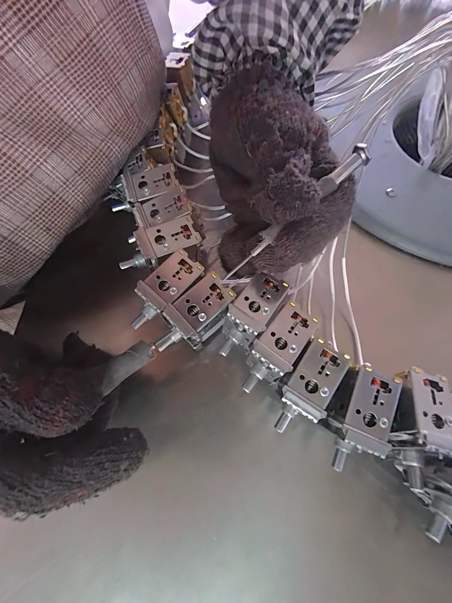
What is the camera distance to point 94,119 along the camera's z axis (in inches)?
6.68

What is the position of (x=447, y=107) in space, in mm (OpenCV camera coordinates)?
(178, -156, 218)

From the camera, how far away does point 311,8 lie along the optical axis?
7.17 inches

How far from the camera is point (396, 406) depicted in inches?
5.21

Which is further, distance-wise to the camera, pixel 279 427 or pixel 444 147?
pixel 444 147

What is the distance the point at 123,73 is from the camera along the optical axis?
0.167 m

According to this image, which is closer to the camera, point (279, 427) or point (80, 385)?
point (80, 385)

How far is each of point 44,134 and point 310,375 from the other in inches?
7.78

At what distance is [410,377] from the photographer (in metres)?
0.139

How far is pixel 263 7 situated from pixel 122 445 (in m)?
0.253

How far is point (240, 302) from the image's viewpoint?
153 mm

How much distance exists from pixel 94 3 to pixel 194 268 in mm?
147

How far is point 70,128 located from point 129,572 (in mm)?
434

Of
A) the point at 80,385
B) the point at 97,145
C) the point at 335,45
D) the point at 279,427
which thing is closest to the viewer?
the point at 80,385

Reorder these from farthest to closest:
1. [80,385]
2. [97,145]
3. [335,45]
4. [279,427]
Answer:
1. [335,45]
2. [97,145]
3. [279,427]
4. [80,385]

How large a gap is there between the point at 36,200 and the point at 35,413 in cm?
12.1

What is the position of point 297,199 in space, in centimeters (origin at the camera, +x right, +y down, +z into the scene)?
(3.2, -4.6, 12.1)

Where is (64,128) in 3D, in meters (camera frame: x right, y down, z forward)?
(-0.096, -0.102, 0.160)

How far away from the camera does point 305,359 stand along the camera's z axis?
0.142 meters

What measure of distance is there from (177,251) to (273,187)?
70 millimetres

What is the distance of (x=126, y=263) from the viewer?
0.589 ft

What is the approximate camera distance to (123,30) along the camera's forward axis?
6.24 inches

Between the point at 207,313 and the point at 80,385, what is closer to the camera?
the point at 80,385
